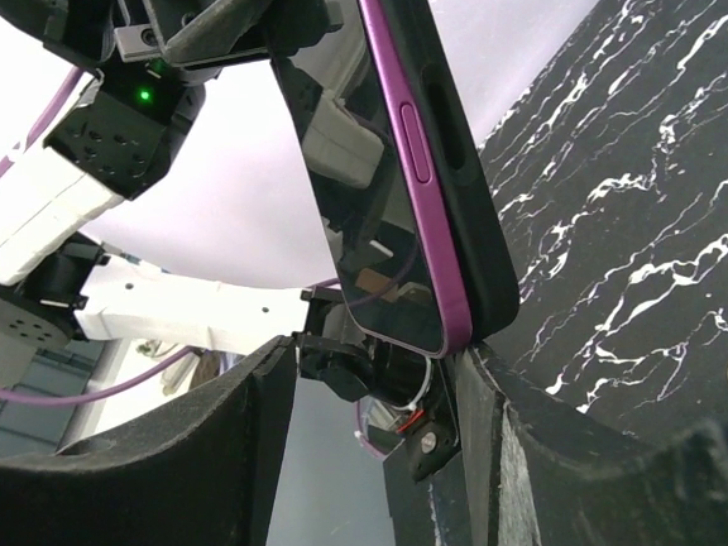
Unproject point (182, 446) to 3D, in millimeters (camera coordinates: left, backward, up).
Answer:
(24, -75, -23)

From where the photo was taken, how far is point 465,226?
0.123m

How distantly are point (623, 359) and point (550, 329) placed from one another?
0.266 feet

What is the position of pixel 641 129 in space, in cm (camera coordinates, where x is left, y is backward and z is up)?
(-23.8, -45.4, 12.3)

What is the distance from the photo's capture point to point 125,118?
0.301 metres

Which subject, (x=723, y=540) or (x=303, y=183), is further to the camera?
(x=303, y=183)

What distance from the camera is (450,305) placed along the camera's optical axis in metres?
0.125

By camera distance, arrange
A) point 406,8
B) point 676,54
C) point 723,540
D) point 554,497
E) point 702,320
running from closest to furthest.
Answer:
point 723,540 → point 554,497 → point 406,8 → point 702,320 → point 676,54

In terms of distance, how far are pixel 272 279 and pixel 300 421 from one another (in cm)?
21.2

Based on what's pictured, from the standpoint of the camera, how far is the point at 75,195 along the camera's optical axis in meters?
0.355

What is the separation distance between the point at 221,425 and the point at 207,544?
0.017m

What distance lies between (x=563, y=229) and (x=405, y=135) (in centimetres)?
40.0

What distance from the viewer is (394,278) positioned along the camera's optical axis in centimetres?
14.5

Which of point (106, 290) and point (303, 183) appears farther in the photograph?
point (303, 183)

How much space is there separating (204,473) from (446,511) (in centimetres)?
42.0

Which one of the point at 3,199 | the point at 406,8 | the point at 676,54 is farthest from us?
the point at 676,54

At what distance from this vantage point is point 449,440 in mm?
485

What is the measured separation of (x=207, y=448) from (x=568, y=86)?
60.3 cm

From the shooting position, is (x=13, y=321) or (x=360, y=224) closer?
(x=360, y=224)

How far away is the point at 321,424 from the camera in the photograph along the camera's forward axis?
0.729 meters

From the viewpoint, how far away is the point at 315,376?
0.503 metres

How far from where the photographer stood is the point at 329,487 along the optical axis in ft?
2.089

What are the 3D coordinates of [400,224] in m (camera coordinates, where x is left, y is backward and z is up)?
(-0.009, -0.132, 0.012)
